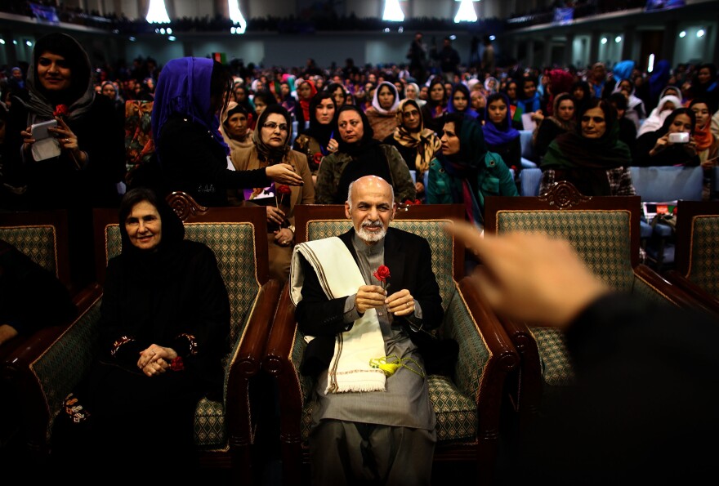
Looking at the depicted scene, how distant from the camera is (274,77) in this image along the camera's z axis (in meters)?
15.0

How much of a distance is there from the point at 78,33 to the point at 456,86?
24.4 meters

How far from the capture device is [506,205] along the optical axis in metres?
2.65

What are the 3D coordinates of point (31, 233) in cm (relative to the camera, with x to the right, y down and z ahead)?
(-154, -5, 249)

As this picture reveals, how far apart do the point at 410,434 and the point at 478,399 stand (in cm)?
30

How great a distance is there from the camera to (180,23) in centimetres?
2791

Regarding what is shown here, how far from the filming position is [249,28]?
28.4m

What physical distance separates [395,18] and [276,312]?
34719mm

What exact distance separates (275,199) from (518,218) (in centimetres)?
138

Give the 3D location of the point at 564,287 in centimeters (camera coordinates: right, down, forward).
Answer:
(31, 7, 80)

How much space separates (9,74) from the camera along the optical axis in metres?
13.8

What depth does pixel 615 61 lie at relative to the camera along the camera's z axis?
23.2m

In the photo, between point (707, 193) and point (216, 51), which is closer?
point (707, 193)

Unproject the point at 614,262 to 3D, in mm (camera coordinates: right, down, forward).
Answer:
(1284, 99, 2672)

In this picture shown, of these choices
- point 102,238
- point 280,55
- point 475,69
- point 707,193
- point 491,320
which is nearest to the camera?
point 491,320

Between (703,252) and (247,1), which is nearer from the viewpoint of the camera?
(703,252)

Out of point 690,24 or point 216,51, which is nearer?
point 690,24

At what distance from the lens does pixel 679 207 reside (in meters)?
2.59

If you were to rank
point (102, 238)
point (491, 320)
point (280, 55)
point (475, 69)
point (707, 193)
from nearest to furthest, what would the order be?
point (491, 320), point (102, 238), point (707, 193), point (475, 69), point (280, 55)

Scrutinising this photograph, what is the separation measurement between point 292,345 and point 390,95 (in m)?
3.91

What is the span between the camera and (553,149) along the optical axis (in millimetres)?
3707

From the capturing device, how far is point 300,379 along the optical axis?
1.98m

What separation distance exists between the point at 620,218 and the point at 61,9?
2672 cm
